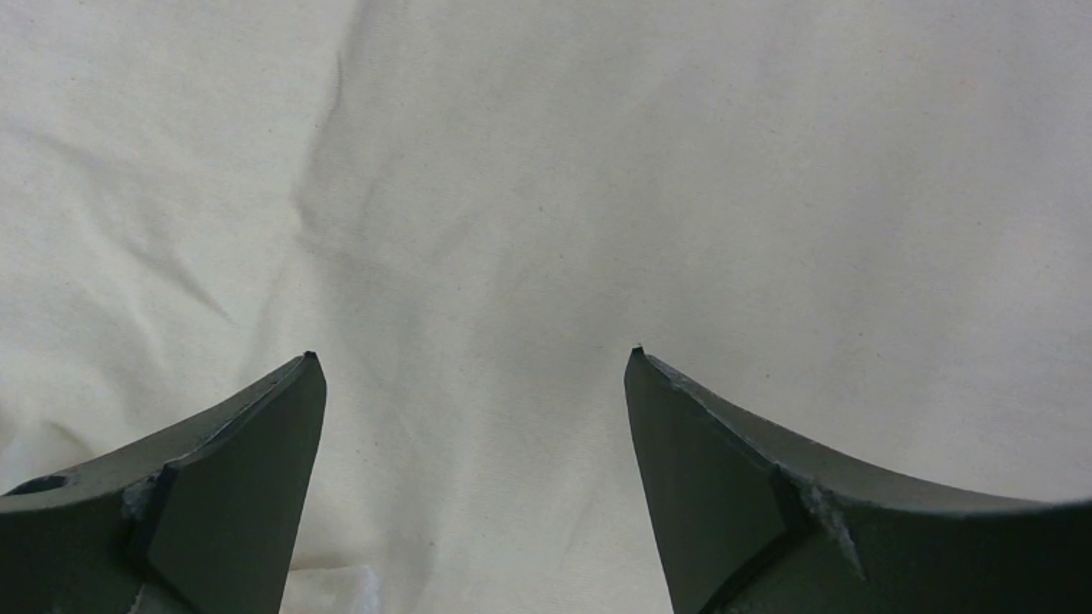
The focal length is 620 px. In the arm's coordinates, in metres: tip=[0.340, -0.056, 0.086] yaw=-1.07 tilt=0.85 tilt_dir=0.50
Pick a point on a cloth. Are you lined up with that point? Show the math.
Cloth: at (463, 170)
Going straight down, the gripper lands at: (476, 336)
Gap right in the image ≈ -0.004 m
Gap up in the image ≈ 0.059 m
Image right, in the arm's axes = (cos(yaw), sin(yaw)) = (cos(-1.07), sin(-1.07)) = (0.480, -0.877)
Image up, in the arm's axes = (-sin(yaw), cos(yaw)) = (0.877, 0.480)
Move = gap right * image right + gap up * image up = -0.004 * (0.480, -0.877) + 0.059 * (0.877, 0.480) = (0.050, 0.032) m
Target = tip + move = (0.340, -0.056) + (0.050, 0.032) = (0.390, -0.024) m
Length of the move = sqrt(0.050^2 + 0.032^2) = 0.059 m
Lined up (within 0.02 m)? 0.059 >= 0.02, so no
